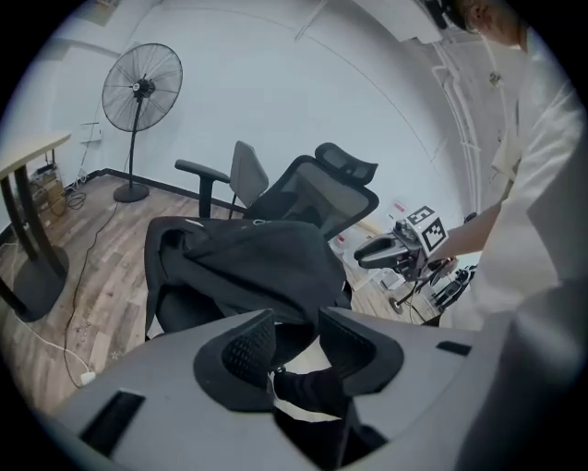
depth from camera for the point at <279, 116>
Measure in m.
Answer:
1.13 m
Which is at less depth: the point at <355, 139> or the point at <405, 164>?
Answer:
the point at <355, 139>
The point at <263, 144> is how far from the camera, in m?
Answer:
1.28 m
Can you tell how far the point at <406, 142> is from the camera, in m?
Answer:
1.41 m
How far is the point at <279, 116> to the point at <355, 139>, in m?
Answer:
0.90 m
Range to the point at <342, 134>, in m?
Answer:
1.32 m
How far into the scene is the point at <183, 143>, counting from the camera, in m?
Answer:
1.08 m
